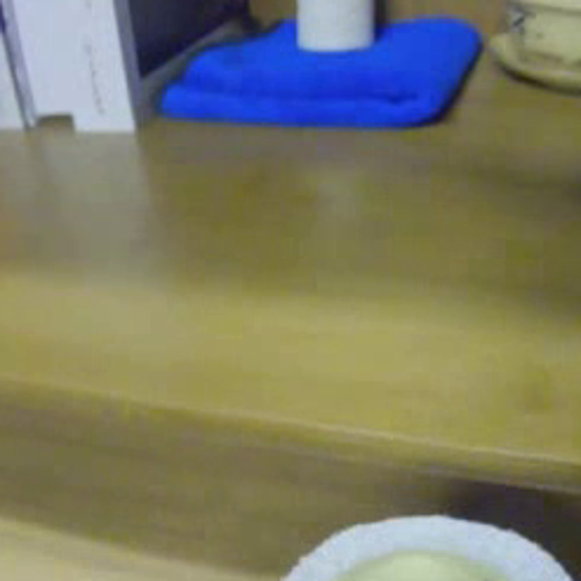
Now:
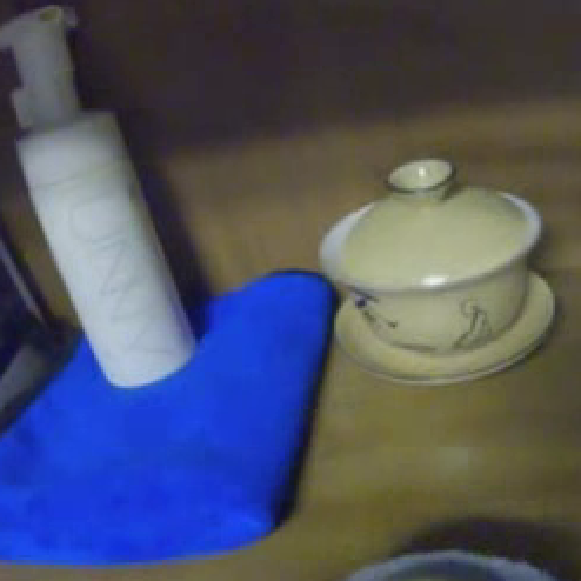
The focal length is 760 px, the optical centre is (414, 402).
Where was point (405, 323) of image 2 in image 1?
[548, 36]
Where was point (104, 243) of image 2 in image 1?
out of view
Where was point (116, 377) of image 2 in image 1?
[308, 44]
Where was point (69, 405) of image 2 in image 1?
[268, 50]
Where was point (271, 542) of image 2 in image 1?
[422, 133]
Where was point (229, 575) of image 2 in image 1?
[387, 142]
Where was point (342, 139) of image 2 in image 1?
out of view
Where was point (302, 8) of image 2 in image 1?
out of view
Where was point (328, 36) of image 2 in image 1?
out of view
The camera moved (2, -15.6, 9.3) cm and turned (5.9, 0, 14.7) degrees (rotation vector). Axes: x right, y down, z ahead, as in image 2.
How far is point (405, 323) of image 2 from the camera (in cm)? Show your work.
Match in image 1: (548, 36)
Lens distortion: too large to triangulate
Depth ≈ 26.9 cm
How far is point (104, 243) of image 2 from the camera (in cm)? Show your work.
Match in image 1: out of view, so can't triangulate
Depth ≈ 28.0 cm
